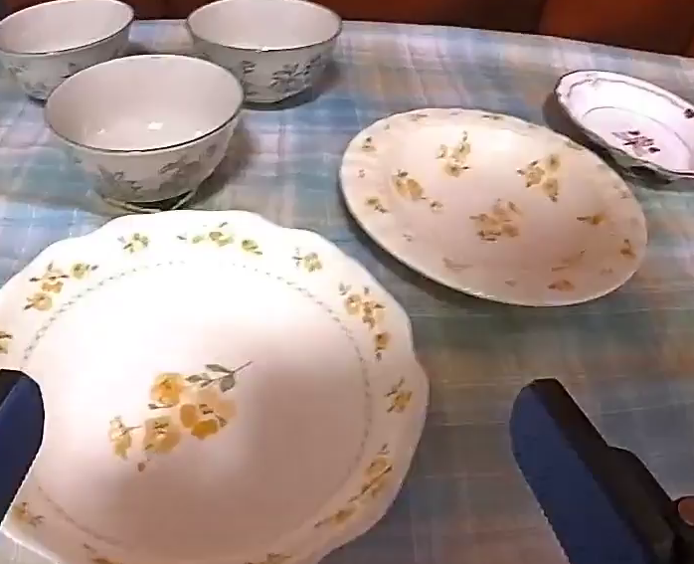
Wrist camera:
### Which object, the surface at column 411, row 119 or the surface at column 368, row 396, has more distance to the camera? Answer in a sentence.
From the camera's viewpoint, the farther of the surface at column 411, row 119 and the surface at column 368, row 396 is the surface at column 411, row 119.

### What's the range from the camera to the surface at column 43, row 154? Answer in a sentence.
The surface at column 43, row 154 lies at roughly 41.2 cm from the camera.

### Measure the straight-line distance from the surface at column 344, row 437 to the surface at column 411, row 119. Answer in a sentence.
The 3D distance between the surface at column 344, row 437 and the surface at column 411, row 119 comes to 25.5 cm.

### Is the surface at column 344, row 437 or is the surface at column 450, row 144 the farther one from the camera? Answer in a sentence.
Between the surface at column 344, row 437 and the surface at column 450, row 144, the more distant from the lens is the surface at column 450, row 144.

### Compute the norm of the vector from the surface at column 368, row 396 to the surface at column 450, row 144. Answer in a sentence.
Between the surface at column 368, row 396 and the surface at column 450, row 144, the distance is 23.1 cm.

